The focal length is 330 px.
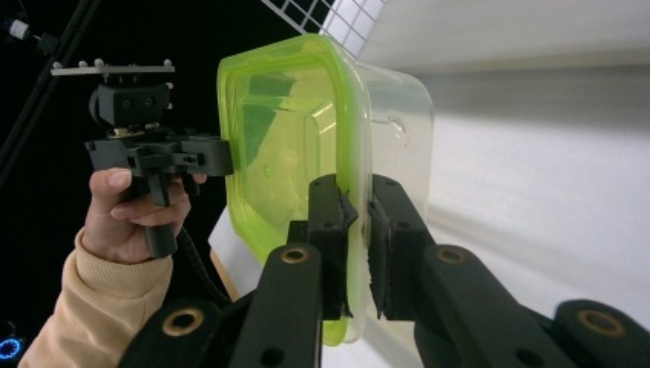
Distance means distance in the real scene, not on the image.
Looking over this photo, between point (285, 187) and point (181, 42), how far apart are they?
3.307ft

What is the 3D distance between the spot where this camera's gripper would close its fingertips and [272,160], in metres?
0.102

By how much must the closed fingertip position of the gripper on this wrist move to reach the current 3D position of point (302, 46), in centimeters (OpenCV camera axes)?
(-1.7, -6.1, 1.4)

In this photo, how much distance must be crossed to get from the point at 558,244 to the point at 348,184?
0.468 ft

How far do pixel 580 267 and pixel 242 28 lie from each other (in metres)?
1.123

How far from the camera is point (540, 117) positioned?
0.207 meters

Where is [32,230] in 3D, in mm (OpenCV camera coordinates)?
(-874, 138, 992)

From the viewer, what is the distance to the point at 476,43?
258 mm

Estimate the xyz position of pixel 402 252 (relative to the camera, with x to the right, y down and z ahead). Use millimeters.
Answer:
(18, 15, 75)

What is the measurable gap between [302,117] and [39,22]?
3.631 ft

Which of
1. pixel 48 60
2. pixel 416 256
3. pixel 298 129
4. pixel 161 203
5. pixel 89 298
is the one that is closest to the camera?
pixel 416 256

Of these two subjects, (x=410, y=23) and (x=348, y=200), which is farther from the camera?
(x=410, y=23)

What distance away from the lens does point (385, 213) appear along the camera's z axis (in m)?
0.083

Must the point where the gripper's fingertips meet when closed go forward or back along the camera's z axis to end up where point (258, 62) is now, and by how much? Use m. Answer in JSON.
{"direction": "forward", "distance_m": 0.069}

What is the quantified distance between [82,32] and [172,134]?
0.929m

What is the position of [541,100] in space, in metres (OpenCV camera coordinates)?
(0.139, -0.054, 0.210)

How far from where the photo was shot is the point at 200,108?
42.20 inches

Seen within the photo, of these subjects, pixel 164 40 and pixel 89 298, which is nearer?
pixel 89 298

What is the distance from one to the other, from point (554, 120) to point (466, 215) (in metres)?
0.077

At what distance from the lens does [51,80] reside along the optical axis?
2.992 ft

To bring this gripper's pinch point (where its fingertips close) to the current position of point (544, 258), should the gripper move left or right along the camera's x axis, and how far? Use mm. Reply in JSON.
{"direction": "right", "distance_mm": 109}

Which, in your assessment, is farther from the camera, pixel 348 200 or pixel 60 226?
pixel 60 226

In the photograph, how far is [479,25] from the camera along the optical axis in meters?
0.262

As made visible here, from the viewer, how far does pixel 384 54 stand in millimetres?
350

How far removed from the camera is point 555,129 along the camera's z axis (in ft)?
0.646

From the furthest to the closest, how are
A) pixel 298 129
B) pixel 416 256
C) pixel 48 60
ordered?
pixel 48 60 > pixel 298 129 > pixel 416 256

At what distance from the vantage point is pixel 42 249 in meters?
1.021
